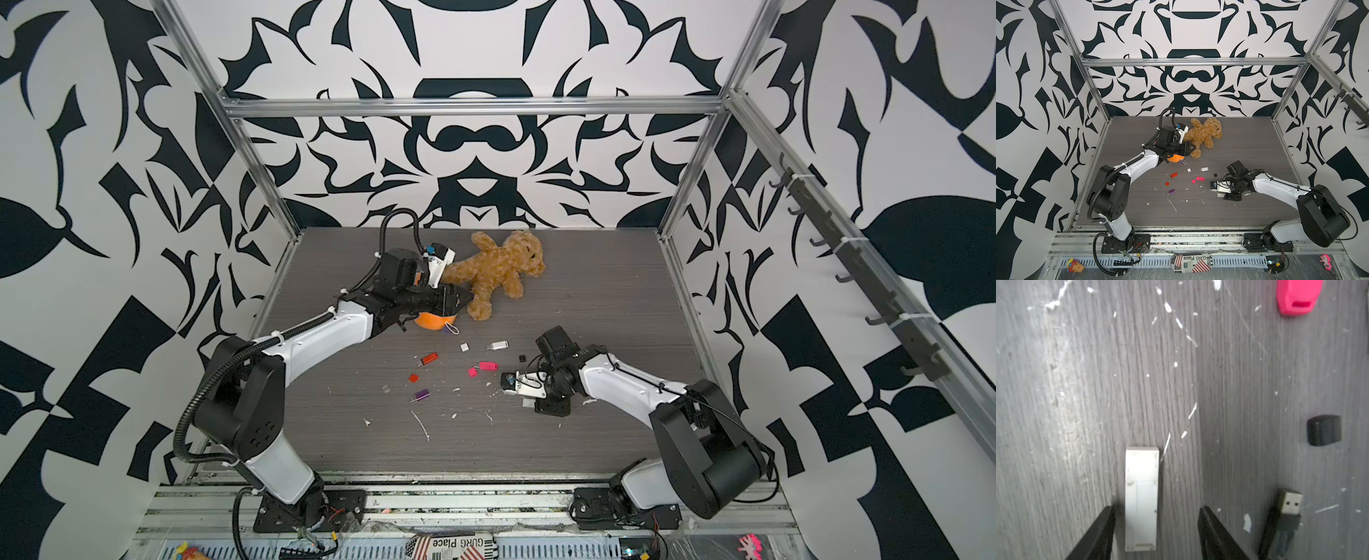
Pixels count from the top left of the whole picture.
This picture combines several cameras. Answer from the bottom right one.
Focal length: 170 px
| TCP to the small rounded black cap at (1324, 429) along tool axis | 2.2 cm |
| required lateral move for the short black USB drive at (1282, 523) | right |
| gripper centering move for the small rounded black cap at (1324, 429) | 9.3 cm to the right, 3.9 cm up |
